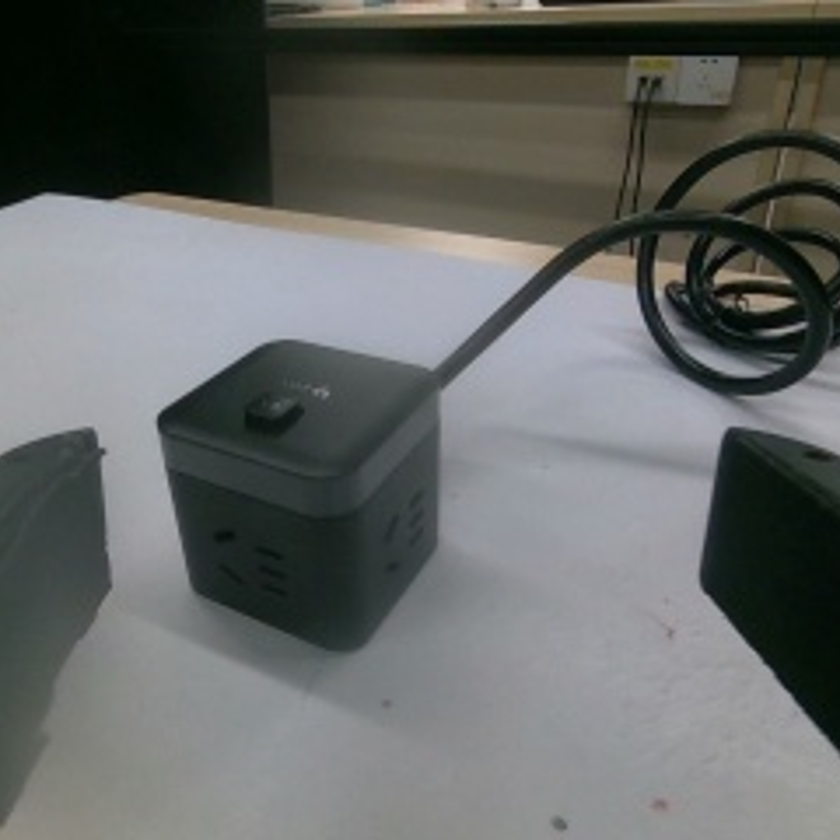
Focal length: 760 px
[request] gripper aperture needed for the black power cube at (x=299, y=439)? Measure in cm. Roughly is fine. Say it as you would aloud.
[reply] Seven centimetres.
[request] Depth of the black power cube at (x=299, y=439) from the viewer? Measure in cm. Roughly is fine. Say it as you would aloud.
[reply] Eighteen centimetres.
